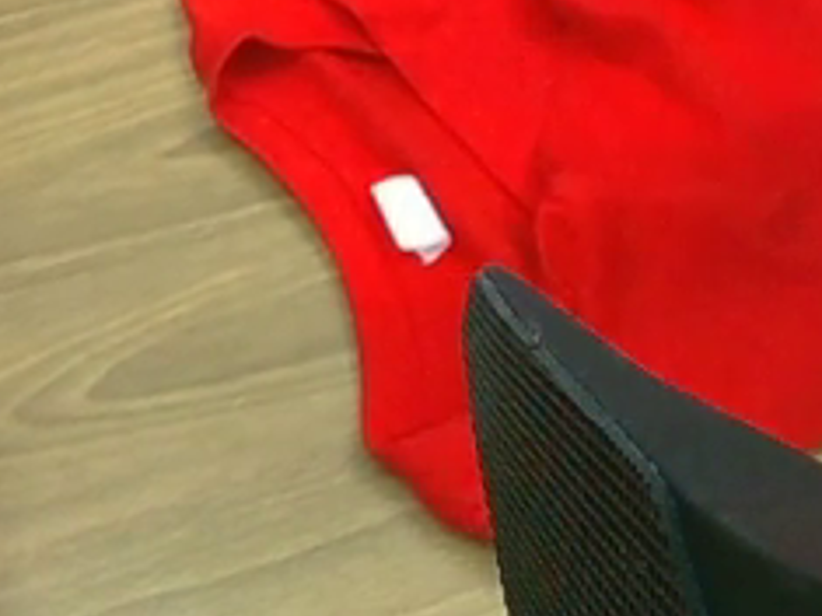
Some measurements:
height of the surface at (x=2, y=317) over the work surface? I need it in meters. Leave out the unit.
0.000
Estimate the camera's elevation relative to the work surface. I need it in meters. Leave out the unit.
0.392
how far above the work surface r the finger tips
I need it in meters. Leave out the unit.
0.258
